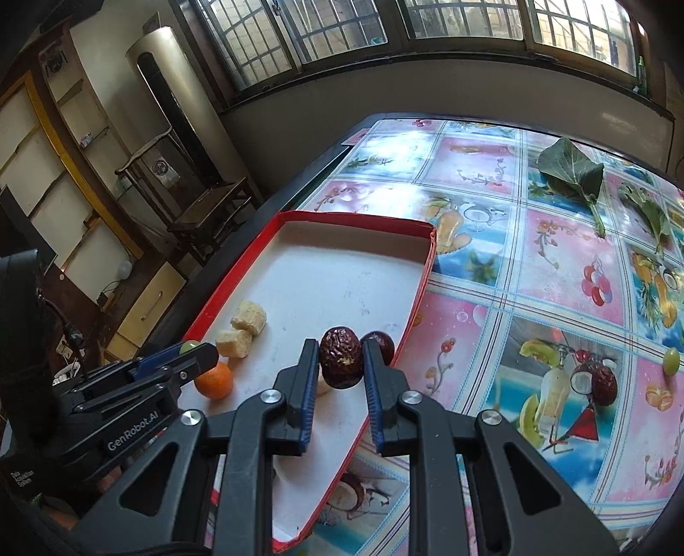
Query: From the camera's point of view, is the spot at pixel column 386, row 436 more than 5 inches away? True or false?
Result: false
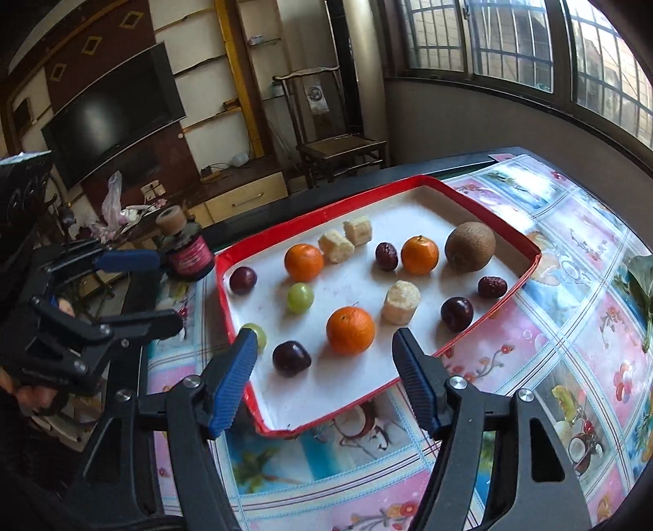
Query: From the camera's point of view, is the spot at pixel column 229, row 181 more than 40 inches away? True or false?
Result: true
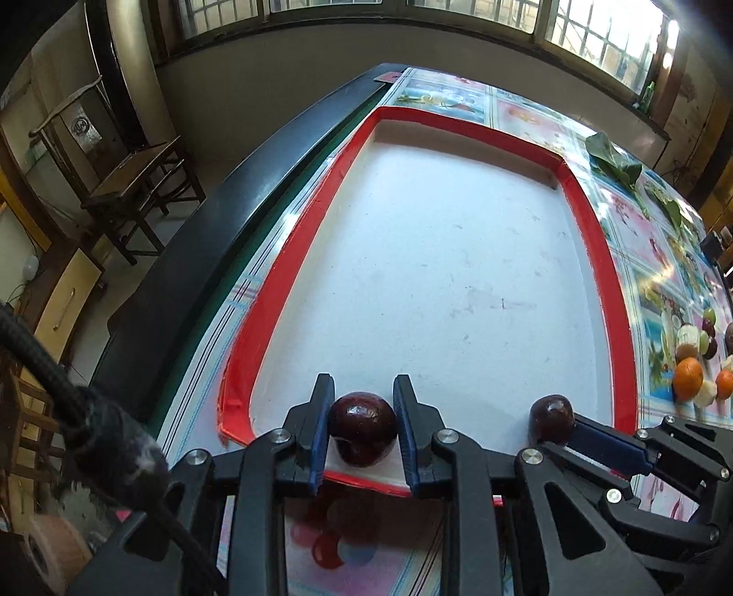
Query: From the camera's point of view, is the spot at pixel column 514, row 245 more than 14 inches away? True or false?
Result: false
